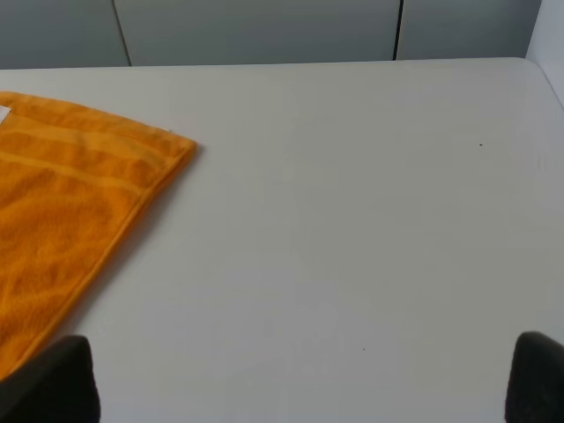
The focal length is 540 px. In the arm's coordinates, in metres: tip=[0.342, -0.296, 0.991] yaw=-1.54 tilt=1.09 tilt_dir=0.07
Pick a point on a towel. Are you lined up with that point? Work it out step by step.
Towel: pixel (71, 221)
Where the gripper would land if lowered vertically: below the picture
Offset right in the picture ≈ -0.192 m
Offset up in the picture ≈ 0.246 m
Picture right, in the arm's axes = (cos(yaw), sin(yaw)) = (cos(-1.54), sin(-1.54)) = (0.031, -1.000)
Picture up, in the arm's axes = (-sin(yaw), cos(yaw)) = (1.000, 0.031)
Move = offset right × picture right + offset up × picture up = -0.192 × (0.031, -1.000) + 0.246 × (1.000, 0.031) = (0.240, 0.200) m
Target = tip + move = (0.342, -0.296) + (0.240, 0.200) = (0.582, -0.096) m
Distance to move = √(0.240² + 0.200²) = 0.312 m
Lined up (within 0.02 m)? 0.312 ≥ 0.02, so no
